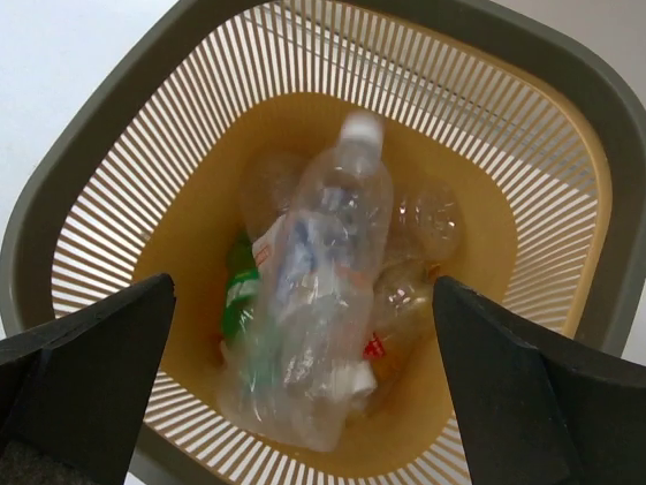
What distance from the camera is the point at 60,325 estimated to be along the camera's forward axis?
0.321 feet

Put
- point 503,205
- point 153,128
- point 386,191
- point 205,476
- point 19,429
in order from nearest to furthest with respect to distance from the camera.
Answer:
point 19,429 < point 205,476 < point 153,128 < point 503,205 < point 386,191

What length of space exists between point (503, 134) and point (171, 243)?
0.228 m

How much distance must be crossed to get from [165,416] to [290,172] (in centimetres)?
20.9

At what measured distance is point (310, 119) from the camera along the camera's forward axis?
0.338 m

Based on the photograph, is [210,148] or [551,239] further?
[210,148]

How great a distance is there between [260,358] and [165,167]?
0.443ft

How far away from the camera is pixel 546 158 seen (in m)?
0.249

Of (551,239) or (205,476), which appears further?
(551,239)

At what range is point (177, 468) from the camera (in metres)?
0.164

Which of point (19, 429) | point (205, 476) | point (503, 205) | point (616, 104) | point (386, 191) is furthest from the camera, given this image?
point (386, 191)

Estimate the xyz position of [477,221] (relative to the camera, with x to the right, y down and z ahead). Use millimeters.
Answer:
(114, -15, 335)

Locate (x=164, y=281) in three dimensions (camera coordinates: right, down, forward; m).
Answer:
(-0.051, 0.012, 0.143)

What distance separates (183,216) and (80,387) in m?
0.235

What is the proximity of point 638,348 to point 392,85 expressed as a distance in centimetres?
39.8

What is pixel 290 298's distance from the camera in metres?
0.303

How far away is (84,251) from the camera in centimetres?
22.9

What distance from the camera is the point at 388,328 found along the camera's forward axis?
1.274 feet

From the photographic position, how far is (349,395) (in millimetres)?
297

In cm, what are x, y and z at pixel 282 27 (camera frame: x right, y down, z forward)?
(-2.4, -12.7, 26.1)

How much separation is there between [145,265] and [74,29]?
477mm

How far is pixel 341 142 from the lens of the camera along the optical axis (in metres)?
0.345

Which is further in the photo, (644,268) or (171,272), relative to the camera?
(171,272)
